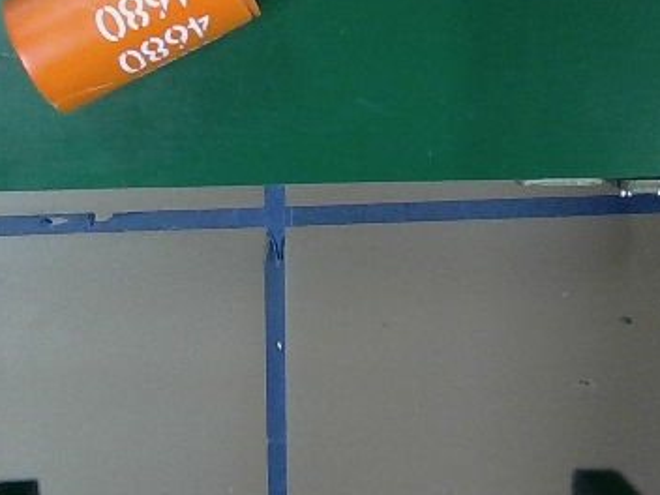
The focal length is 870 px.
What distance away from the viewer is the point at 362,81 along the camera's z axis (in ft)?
1.11

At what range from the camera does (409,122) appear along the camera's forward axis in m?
0.35

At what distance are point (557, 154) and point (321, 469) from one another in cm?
21.3

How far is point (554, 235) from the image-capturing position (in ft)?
1.44

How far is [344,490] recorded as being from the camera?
0.47 m

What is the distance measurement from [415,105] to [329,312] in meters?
0.13

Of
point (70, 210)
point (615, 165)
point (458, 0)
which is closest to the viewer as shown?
point (458, 0)

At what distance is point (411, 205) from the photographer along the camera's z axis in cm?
42.4

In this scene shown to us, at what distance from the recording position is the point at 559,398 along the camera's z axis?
469 mm

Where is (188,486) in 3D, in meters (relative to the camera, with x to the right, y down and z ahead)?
(-0.075, 0.126, 0.465)

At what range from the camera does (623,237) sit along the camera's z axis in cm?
44.3

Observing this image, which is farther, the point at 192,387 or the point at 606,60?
the point at 192,387

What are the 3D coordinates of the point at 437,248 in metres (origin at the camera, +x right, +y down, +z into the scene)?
(0.052, 0.000, 0.434)

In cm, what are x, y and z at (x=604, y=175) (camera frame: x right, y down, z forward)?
(10.9, -2.9, 36.1)

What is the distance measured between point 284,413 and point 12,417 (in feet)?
0.46

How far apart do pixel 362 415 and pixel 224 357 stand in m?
0.08

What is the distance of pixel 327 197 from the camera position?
0.42 meters

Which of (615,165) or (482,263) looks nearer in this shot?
(615,165)

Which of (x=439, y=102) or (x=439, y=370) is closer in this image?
(x=439, y=102)

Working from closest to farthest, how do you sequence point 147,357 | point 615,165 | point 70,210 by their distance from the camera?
point 615,165, point 70,210, point 147,357

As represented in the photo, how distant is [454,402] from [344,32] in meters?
0.21

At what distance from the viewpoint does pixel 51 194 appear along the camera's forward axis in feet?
1.32

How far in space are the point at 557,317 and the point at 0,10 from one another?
301mm
